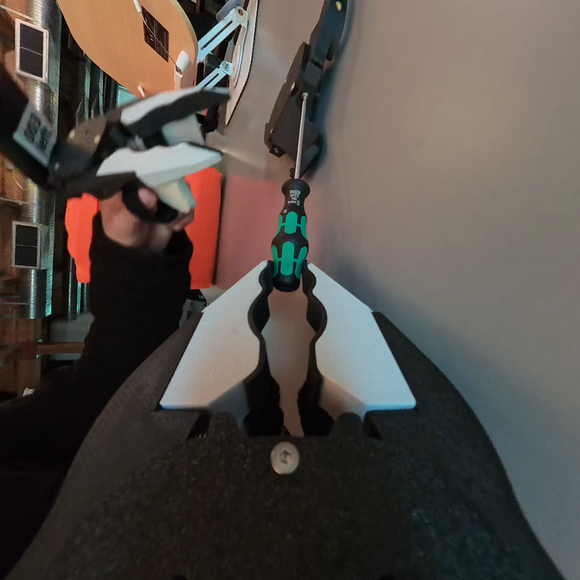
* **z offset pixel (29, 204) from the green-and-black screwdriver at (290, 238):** 140.3 in
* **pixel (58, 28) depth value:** 144.7 in
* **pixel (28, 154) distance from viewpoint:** 7.8 in
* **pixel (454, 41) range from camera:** 4.1 in
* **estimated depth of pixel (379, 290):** 5.1 in
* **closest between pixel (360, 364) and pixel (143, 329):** Pixel (360, 364)
